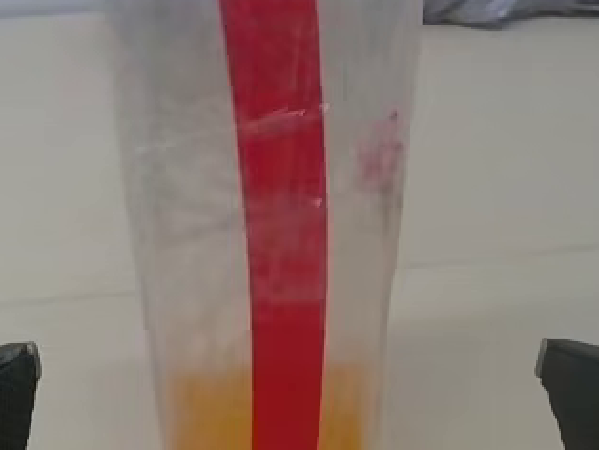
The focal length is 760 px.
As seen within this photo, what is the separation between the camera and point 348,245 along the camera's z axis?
13.3 cm

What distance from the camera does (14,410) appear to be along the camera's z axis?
0.289 ft

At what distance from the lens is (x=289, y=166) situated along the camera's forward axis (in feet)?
0.400

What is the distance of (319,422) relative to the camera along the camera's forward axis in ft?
0.479

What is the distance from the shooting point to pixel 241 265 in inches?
5.08

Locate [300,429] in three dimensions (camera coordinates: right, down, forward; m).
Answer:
(0.000, 0.041, 0.146)

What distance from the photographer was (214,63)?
114 millimetres

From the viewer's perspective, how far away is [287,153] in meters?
0.121

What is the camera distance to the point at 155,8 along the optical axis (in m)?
0.112

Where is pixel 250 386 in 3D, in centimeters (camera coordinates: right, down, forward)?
(-0.9, 3.1, 14.0)

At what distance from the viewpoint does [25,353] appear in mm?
94
